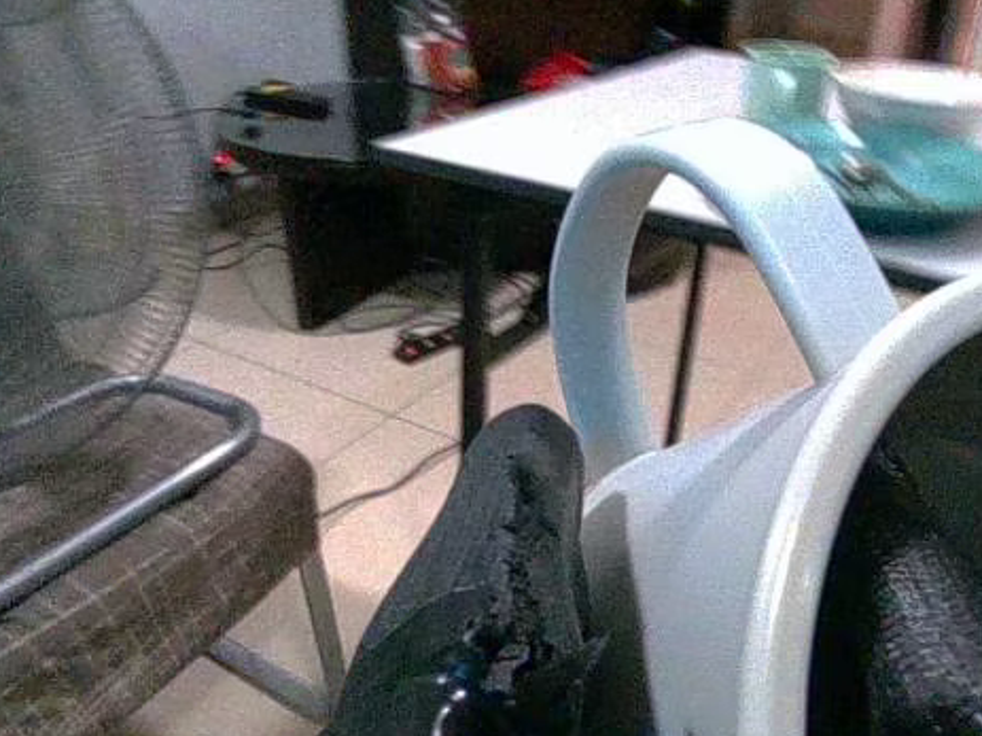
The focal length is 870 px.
Prompt: the mug seen at column 785, row 85, width
[a] 1.4 inches [b] 2.9 inches [c] 5.8 inches [d] 11.8 inches
Response: b

Prompt: Between the mug seen at column 785, row 85 and the handle seen at column 762, row 185, which is nearer the lens?
[a] the mug [b] the handle
Response: b

